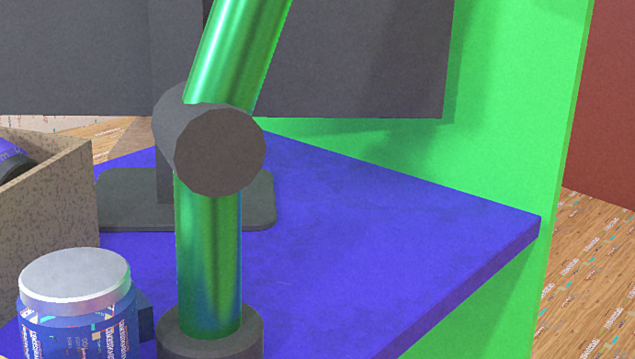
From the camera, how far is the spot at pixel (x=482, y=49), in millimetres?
about 895 millimetres
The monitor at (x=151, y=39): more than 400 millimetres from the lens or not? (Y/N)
Y
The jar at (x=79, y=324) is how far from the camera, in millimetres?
about 514 millimetres
